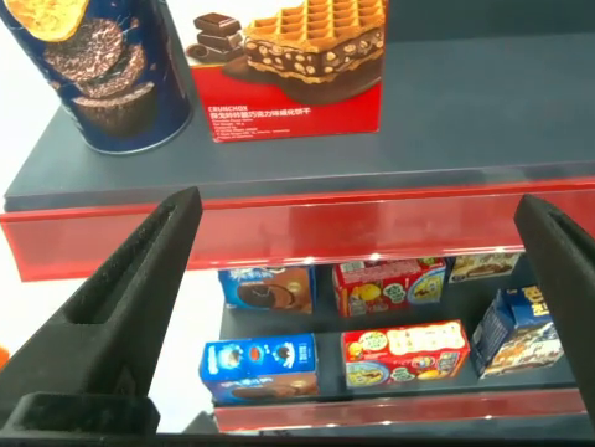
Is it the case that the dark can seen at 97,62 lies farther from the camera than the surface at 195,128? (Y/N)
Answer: N
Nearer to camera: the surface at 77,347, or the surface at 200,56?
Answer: the surface at 77,347
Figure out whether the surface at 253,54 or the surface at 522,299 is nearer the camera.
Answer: the surface at 253,54
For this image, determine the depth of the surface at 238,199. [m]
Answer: 0.21m
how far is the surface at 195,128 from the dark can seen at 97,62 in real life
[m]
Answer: 0.06m
